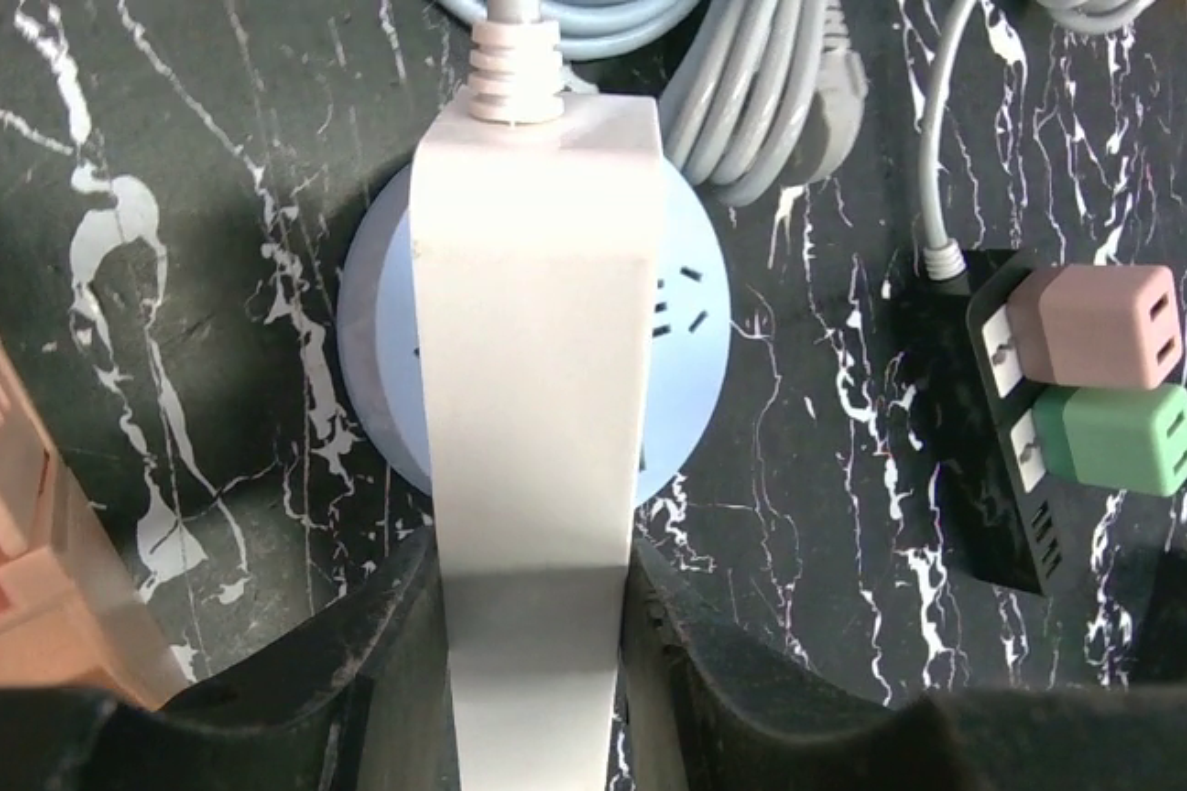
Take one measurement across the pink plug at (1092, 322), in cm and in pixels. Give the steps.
True size ≈ 4.4 cm
Edge pixels: (1092, 266), (1092, 387)
Size in the image = 387 - 266 = 121 px
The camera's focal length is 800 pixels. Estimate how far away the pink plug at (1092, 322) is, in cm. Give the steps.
Distance = focal length * true size / size in the image = 800 * 4.4 / 121 = 29.1 cm
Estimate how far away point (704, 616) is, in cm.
10.0
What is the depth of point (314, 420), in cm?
20.3
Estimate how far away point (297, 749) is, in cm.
5.7
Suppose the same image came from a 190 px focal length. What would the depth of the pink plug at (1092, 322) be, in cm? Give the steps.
Distance = focal length * true size / size in the image = 190 * 4.4 / 121 = 6.9 cm
